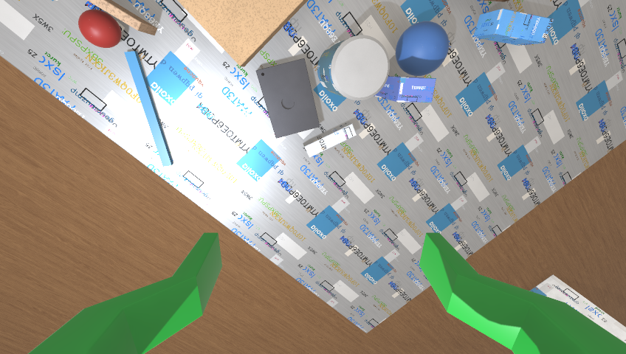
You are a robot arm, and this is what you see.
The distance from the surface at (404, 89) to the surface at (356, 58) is 7.0 cm.
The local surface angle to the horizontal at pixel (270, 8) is 0°.
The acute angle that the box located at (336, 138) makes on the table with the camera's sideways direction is 24°.
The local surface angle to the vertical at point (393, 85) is 0°.
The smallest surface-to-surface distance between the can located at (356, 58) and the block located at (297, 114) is 1.7 cm.
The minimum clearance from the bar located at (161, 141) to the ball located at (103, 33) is 1.1 cm.
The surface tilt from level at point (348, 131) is 1°.
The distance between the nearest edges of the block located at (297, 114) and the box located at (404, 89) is 9.0 cm.
